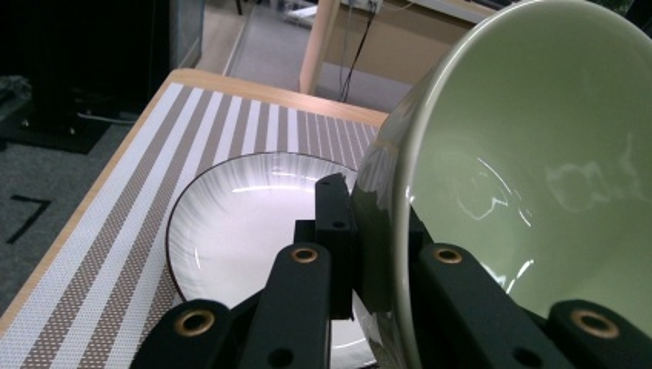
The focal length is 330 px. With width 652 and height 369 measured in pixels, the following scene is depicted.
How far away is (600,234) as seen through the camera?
15.2 centimetres

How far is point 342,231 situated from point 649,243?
0.142 m

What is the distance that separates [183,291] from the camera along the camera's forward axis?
0.561 ft

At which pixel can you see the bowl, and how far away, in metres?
[529, 176], 0.164 metres

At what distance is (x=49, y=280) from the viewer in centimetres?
18.5

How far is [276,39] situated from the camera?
266.6 centimetres

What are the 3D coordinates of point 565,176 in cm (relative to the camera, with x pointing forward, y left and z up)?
(16.0, -11.5, 0.4)

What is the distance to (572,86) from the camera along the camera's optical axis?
0.134m

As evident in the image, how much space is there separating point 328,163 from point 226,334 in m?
0.246

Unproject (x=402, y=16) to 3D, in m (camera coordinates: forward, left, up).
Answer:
(1.449, -0.332, 0.736)

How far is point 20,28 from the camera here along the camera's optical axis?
98.8 cm

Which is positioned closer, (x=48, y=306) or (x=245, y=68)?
(x=48, y=306)

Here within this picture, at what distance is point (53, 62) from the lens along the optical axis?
106.4cm

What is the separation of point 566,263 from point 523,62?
0.100m

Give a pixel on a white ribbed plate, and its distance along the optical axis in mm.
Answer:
(239, 231), 242 mm

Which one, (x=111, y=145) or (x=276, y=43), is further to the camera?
(x=276, y=43)

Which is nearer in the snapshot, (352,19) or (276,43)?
(352,19)

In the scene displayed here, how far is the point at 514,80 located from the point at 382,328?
0.113 m

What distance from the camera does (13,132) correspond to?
1.095 metres
